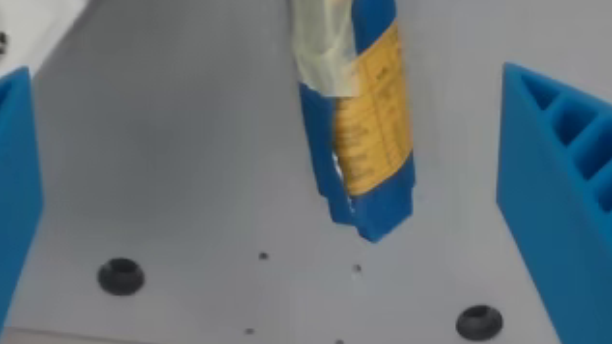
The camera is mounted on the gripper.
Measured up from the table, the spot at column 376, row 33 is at 2.4 cm.
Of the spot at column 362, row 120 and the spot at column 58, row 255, the spot at column 58, row 255 is lower.
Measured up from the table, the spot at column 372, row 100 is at 3.1 cm.
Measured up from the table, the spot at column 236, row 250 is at 0.0 cm.
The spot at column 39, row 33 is 5.1 cm above the table.
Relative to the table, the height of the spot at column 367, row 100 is 3.2 cm.
